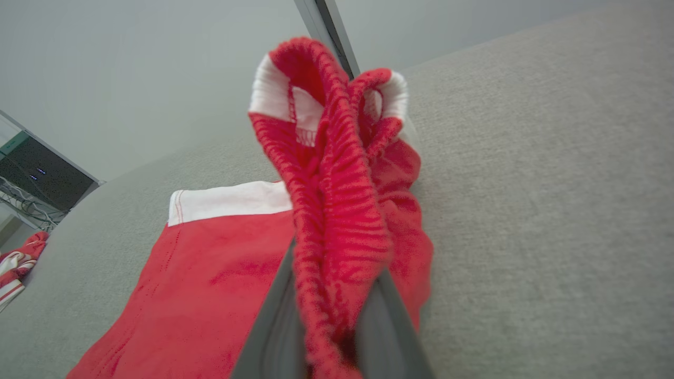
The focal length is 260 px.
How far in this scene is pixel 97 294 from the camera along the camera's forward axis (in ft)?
0.761

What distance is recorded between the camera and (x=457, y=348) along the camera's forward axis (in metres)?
0.104

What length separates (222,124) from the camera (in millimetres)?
707

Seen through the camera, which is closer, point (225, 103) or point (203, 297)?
point (203, 297)

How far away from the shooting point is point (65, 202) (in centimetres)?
150.5

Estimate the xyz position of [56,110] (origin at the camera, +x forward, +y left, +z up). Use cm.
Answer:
(71.3, 82.4, 22.4)

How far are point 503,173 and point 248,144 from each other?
26.6 centimetres

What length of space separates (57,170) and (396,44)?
2.048 metres

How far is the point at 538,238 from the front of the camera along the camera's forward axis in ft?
0.385

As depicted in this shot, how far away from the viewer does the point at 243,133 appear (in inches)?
13.66

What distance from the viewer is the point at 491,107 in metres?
0.185

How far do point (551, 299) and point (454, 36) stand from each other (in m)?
0.550

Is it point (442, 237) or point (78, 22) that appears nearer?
point (442, 237)

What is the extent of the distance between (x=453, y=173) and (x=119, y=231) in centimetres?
36.7

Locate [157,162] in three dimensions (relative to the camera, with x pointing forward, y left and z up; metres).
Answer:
(0.425, 0.299, 0.040)

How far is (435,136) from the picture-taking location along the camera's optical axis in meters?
0.187

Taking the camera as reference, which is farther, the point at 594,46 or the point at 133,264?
the point at 133,264

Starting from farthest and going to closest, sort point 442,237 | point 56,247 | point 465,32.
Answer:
point 465,32, point 56,247, point 442,237

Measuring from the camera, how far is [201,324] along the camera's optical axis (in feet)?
0.457

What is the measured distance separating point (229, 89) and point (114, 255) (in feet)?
1.582

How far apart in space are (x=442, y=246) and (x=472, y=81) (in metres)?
0.160

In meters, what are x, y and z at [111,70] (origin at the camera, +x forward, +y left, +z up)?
(0.616, 0.559, 0.288)

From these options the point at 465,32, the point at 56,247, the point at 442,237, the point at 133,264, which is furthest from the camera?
the point at 465,32
